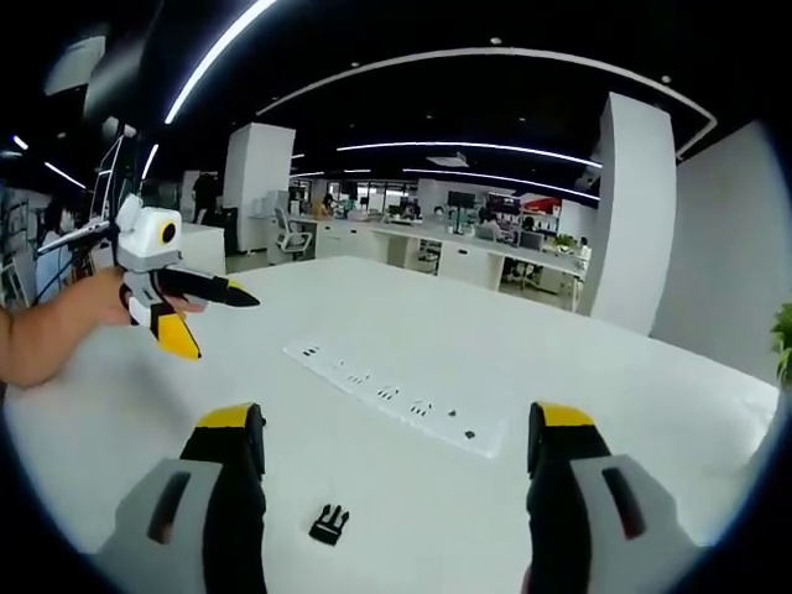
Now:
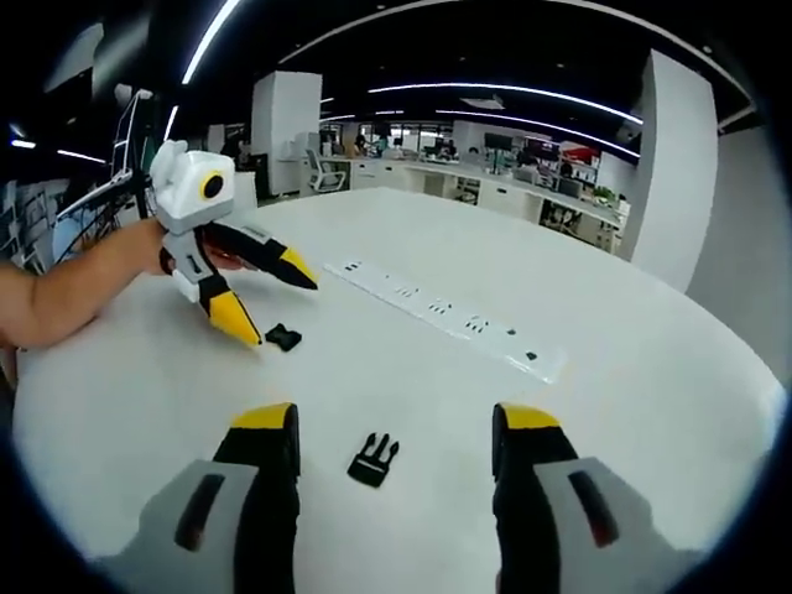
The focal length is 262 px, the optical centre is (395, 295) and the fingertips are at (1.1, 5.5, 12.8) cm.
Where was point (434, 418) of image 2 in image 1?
[381, 494]
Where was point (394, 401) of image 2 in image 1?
[345, 479]
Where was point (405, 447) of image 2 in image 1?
[354, 516]
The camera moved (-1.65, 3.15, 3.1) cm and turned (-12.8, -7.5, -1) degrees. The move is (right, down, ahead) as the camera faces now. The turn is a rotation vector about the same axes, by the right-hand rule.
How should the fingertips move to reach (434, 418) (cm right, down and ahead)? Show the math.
In image 1: (381, 494)
Lens distortion: too large to triangulate
Depth ≈ 15.1 cm
Right of the camera ≈ 2.5 cm
Down from the camera ≈ 7.8 cm
From the fingertips = (right, down, depth) - fingertips = (2.5, 7.8, 15.1) - (1.1, 5.5, 12.8) = (1.4, 2.3, 2.3) cm
Is that point where the fingertips would close? no
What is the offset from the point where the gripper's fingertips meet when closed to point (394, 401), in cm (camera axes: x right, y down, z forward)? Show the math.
In image 1: (345, 479)
Lens distortion: too large to triangulate
Depth ≈ 16.2 cm
Right of the camera ≈ -0.1 cm
Down from the camera ≈ 7.0 cm
From the fingertips = (right, down, depth) - fingertips = (-0.1, 7.0, 16.2) - (1.1, 5.5, 12.8) = (-1.2, 1.5, 3.4) cm
Is that point where the fingertips would close? no
